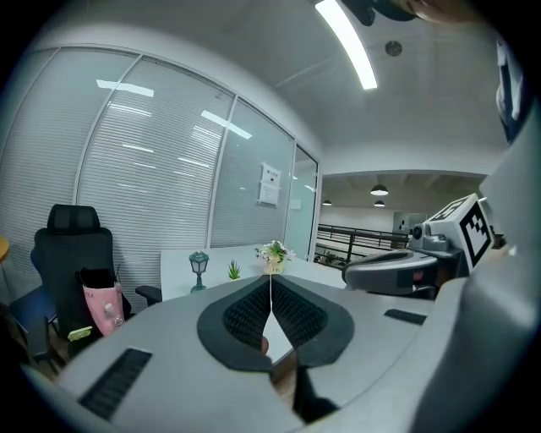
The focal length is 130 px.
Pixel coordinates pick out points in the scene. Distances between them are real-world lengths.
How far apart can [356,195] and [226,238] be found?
439.5 centimetres

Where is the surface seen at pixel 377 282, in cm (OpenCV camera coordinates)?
(10.0, 6.4, 9.0)

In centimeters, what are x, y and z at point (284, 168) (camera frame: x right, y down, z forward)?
(21.1, -65.0, 173.4)

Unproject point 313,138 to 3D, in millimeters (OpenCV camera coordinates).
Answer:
(892, -1564, 2308)

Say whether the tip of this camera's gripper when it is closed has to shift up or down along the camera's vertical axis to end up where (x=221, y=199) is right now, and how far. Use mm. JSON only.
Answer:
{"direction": "up", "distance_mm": 197}

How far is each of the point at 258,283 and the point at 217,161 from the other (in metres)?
1.20

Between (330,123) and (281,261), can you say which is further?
(330,123)

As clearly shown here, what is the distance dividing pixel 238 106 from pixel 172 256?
5.144 ft

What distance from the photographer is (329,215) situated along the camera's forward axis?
4387mm

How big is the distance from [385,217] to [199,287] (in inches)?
191.02

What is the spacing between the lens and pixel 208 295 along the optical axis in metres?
0.07

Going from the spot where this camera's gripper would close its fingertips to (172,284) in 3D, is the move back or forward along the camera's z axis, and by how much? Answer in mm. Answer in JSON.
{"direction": "forward", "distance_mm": 331}

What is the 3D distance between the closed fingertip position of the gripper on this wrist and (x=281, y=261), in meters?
0.67

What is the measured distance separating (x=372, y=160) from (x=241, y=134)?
2.42 m

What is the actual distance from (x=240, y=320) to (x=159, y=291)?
0.74 m

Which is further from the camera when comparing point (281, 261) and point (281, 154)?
point (281, 154)

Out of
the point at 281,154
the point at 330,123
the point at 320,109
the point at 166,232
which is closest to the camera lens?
the point at 166,232

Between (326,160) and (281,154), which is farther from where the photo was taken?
(326,160)

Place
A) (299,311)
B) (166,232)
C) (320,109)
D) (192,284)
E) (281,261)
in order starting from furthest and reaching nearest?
(320,109) > (166,232) > (281,261) > (192,284) > (299,311)

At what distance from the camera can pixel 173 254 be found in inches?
29.30

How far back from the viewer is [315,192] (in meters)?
2.59

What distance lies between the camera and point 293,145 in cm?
186.4

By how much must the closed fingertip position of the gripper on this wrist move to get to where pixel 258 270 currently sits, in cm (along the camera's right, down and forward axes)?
(-7.9, 29.7, 65.5)

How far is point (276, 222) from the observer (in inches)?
66.76

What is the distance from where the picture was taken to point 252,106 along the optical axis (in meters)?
1.24

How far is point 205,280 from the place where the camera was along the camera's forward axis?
21.47 inches

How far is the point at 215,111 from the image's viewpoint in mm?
976
